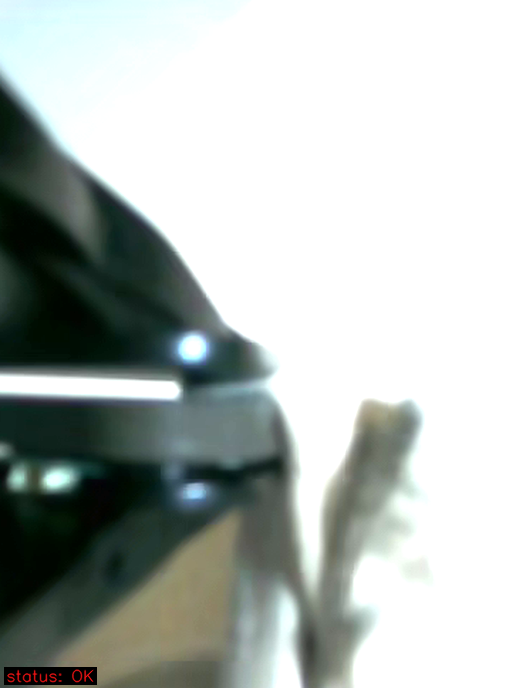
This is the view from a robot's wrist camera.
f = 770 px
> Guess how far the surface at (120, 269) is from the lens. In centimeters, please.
Approximately 9 cm
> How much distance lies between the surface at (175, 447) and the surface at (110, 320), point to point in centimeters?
Approximately 2 cm
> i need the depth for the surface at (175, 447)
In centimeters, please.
Approximately 10 cm
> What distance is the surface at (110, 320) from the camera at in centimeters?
Approximately 9 cm
